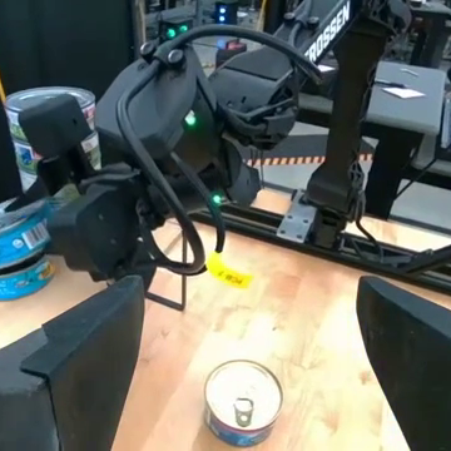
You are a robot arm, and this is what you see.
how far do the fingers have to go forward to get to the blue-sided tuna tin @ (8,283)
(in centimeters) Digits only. 23.8
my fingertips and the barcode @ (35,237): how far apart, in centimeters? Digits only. 31.4
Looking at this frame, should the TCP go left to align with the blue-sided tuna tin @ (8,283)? Yes
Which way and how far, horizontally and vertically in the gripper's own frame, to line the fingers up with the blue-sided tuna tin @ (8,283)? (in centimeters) left: 19.8, down: 12.0
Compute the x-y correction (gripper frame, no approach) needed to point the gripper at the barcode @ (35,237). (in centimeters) left: 17.2, down: 7.9
